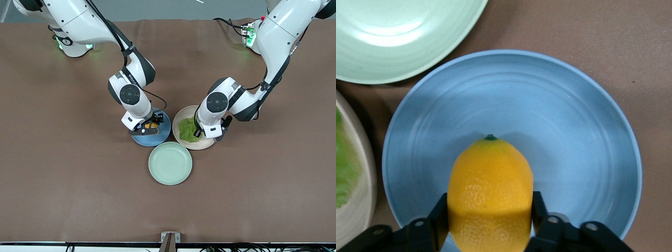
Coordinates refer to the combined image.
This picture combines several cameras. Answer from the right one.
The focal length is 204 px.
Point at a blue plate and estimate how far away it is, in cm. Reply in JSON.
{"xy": [572, 131], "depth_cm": 15.4}
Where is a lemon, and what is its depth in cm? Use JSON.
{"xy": [491, 191], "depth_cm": 12.0}
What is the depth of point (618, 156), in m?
0.147
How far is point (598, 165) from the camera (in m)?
0.155
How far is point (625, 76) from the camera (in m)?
0.154
